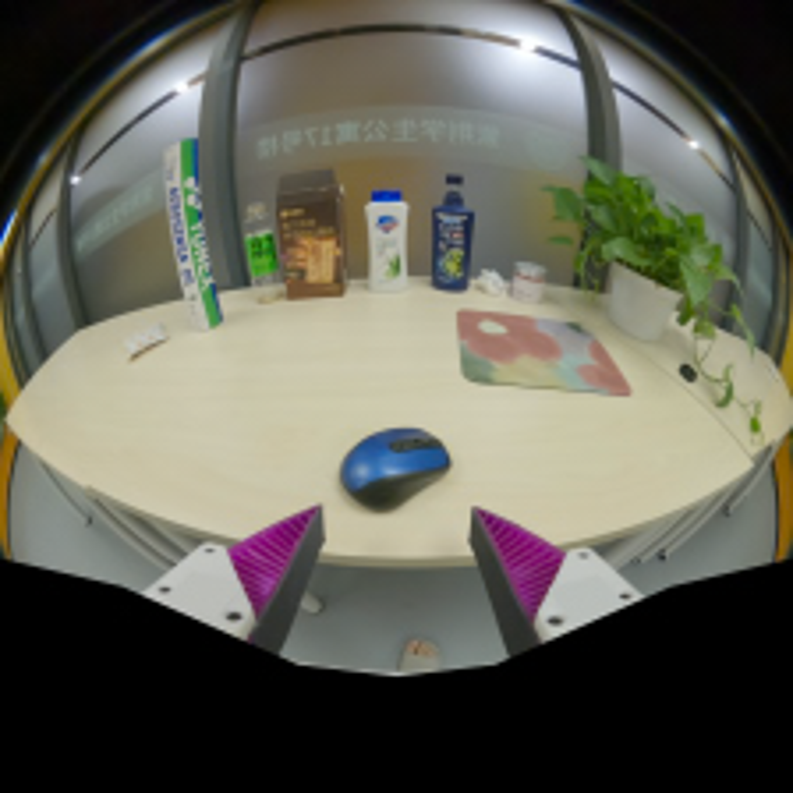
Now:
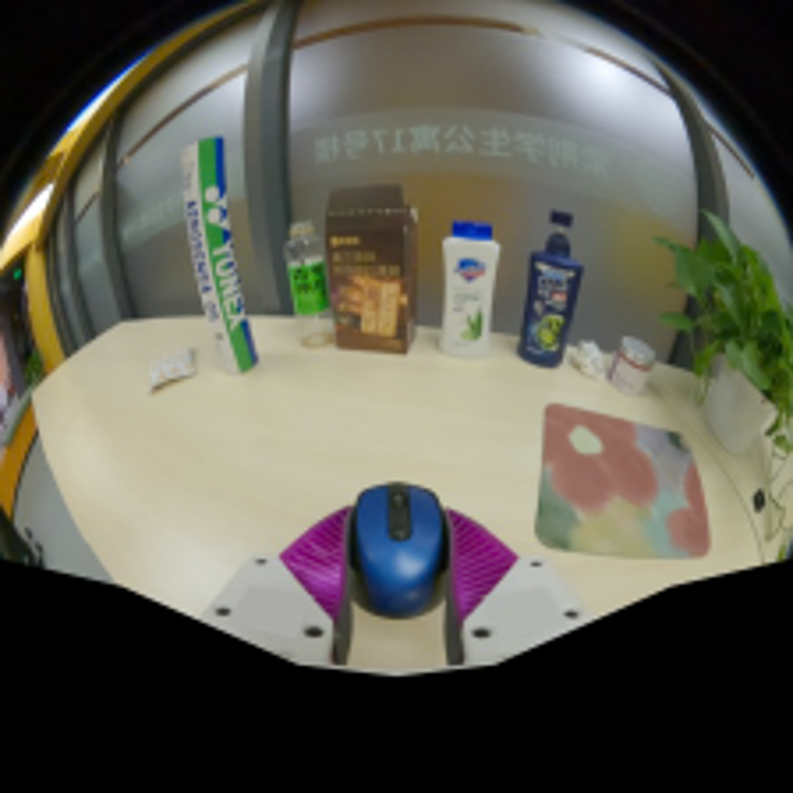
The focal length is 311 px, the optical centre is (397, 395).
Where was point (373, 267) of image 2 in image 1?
[314, 230]
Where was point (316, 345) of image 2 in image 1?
[269, 300]
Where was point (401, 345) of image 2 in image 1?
[339, 288]
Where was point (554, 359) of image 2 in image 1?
[461, 284]
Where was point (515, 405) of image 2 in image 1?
[433, 313]
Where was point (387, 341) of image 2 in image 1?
[328, 286]
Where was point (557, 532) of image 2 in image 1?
[479, 373]
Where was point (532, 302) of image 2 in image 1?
[437, 243]
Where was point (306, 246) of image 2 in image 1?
[260, 220]
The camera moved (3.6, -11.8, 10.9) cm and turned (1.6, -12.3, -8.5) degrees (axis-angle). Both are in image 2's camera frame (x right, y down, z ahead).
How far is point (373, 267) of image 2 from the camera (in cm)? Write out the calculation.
Match in image 1: (314, 230)
Lens distortion: too large to triangulate
Estimated depth ~ 40.2 cm
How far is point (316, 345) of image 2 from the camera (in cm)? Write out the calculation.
Match in image 1: (269, 300)
Lens distortion: too large to triangulate
Estimated depth ~ 50.5 cm
